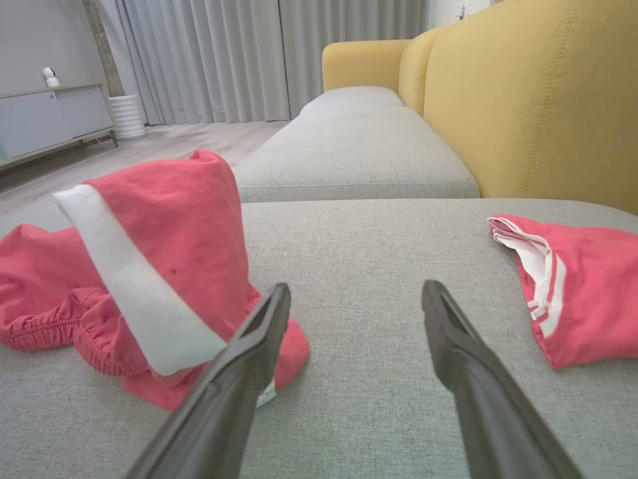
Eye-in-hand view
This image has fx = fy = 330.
> point (323, 131) vs point (21, 184), which is further away
Point (21, 184).
> Not the pixel distance, the real one: how far is point (117, 163) from point (278, 21)? Use centimetres.
213 cm.
> Please report the distance between the lens and point (278, 21). Use centimetres.
342 cm.
> Point (54, 161) to point (323, 131), how far? Use centimetres.
269 cm.
> Work out how far point (572, 340) is from the camera's viewpoint. Use centimetres.
18 cm.
> I want to know how far point (54, 161) is from the camera. Use centimetres.
273 cm.
> depth check: point (117, 163) vs point (394, 422), which is farther
Point (117, 163).
> What's the spatial distance between point (21, 184) and point (394, 422)? Use centimetres.
285 cm.
